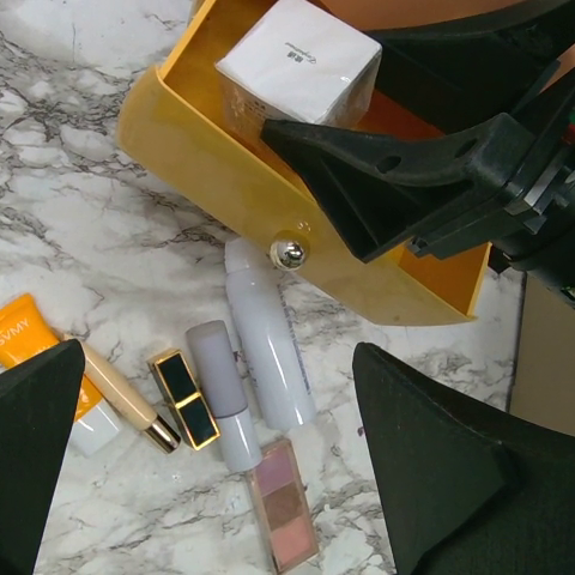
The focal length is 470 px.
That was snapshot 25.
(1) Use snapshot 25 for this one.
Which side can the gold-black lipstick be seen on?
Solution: left
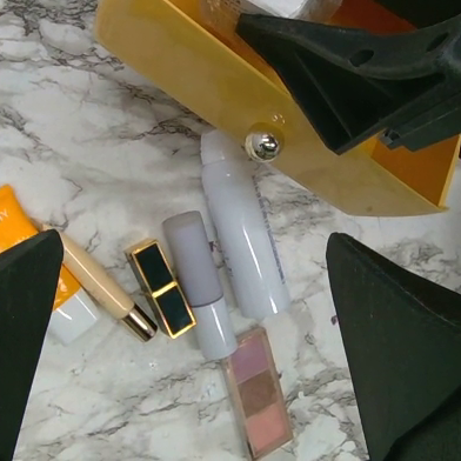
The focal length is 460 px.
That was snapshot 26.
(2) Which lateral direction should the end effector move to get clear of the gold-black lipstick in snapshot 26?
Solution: right
